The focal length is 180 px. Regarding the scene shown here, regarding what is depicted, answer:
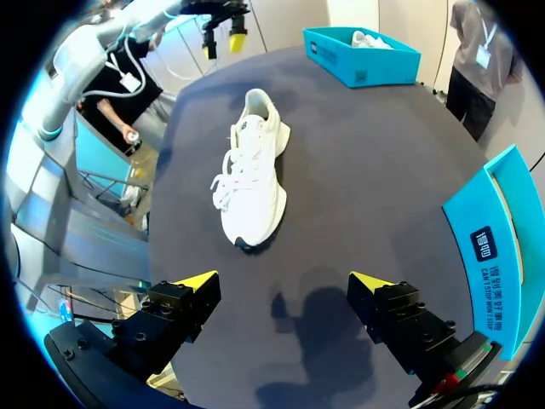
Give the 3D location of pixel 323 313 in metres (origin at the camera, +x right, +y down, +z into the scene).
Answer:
(0.059, 0.159, 0.237)

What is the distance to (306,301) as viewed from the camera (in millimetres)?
250

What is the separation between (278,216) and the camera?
0.918 feet

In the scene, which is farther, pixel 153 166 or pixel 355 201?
pixel 153 166

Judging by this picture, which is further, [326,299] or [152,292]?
[326,299]

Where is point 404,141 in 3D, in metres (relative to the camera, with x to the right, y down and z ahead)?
(0.273, -0.154, 0.319)

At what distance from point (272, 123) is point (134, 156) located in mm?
2999

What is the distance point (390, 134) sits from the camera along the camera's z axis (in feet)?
1.095

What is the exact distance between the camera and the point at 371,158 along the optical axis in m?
0.319

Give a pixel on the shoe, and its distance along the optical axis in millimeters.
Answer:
[251, 180], 261 millimeters

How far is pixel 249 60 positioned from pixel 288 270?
3.135 ft

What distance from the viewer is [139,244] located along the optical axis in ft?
1.810

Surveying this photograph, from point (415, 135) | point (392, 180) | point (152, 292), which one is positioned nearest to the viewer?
point (152, 292)

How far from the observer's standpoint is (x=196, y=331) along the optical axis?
7.2 cm

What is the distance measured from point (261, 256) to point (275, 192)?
10.9cm

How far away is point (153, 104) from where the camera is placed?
75.3cm

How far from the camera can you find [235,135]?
0.958 ft

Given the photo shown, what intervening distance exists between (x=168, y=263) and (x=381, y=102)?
0.669 m
